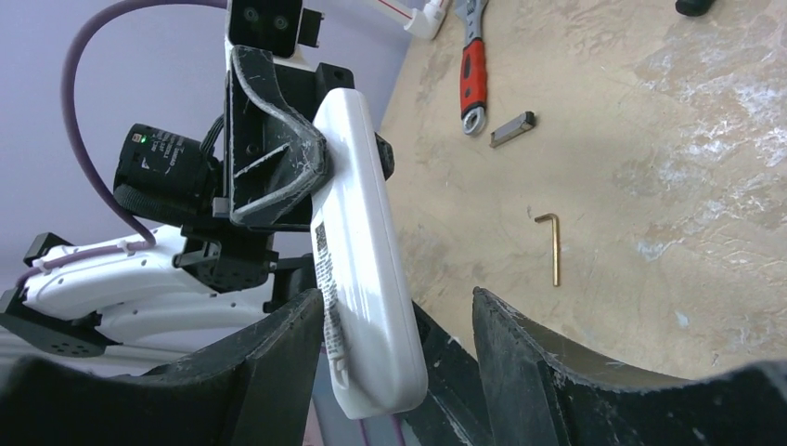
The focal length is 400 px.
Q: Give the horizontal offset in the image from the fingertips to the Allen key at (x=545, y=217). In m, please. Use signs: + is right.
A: 0.122
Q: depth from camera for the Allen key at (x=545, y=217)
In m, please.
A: 0.334
